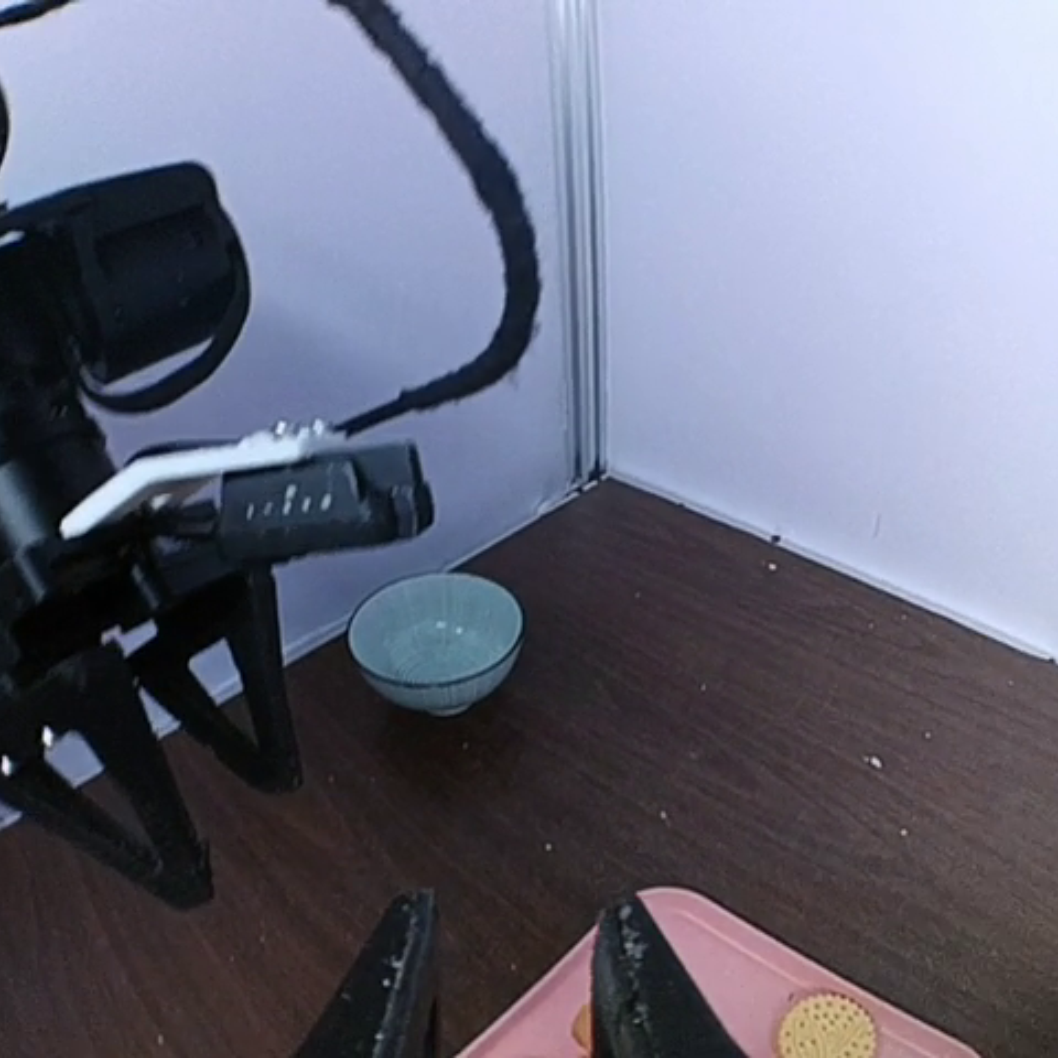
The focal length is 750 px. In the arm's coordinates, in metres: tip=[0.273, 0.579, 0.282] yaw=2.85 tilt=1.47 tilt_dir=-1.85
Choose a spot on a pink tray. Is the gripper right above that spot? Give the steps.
Pink tray: pixel (750, 975)
Spot straight below the gripper: below the picture
Error right in the picture ≈ 0.095 m
Error up in the picture ≈ 0.104 m
Picture right, in the arm's axes = (cos(yaw), sin(yaw)) = (cos(2.85), sin(2.85)) = (-0.958, 0.287)
Picture up, in the arm's axes = (-sin(yaw), cos(yaw)) = (-0.287, -0.958)
Move = error right · picture right + error up · picture up = 0.095 · (-0.958, 0.287) + 0.104 · (-0.287, -0.958) = (-0.121, -0.072) m
Goal = tip + move = (0.273, 0.579) + (-0.121, -0.072) = (0.152, 0.507) m
Length of the move = √((-0.121)² + (-0.072)²) = 0.141 m
Lined up (within 0.02 m)? 0.141 ≥ 0.02, so no
